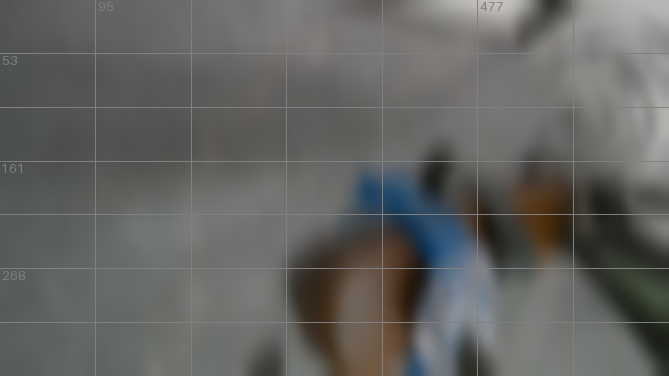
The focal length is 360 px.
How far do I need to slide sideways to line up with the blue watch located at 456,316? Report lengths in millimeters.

29 millimetres right

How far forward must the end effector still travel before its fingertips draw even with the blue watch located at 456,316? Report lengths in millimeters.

22 millimetres

